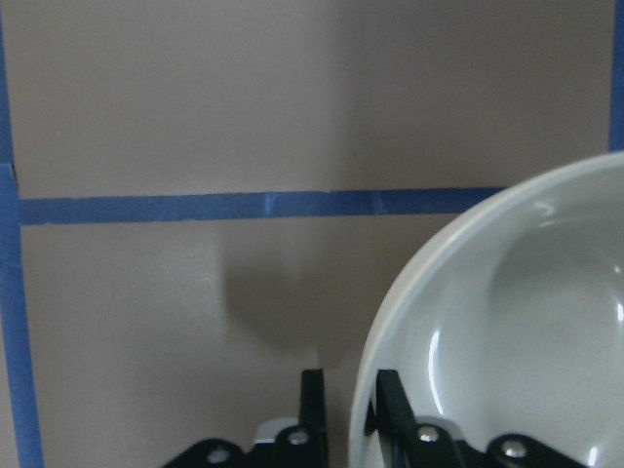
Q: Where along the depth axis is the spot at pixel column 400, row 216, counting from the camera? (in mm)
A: 178 mm
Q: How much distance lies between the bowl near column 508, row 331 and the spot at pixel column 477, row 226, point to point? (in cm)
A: 5.1 cm
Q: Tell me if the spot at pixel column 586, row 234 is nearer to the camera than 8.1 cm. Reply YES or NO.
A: NO
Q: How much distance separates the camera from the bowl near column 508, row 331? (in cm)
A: 17.6 cm
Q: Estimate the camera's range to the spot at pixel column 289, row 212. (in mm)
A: 176 mm
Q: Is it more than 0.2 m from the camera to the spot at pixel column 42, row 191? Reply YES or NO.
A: NO
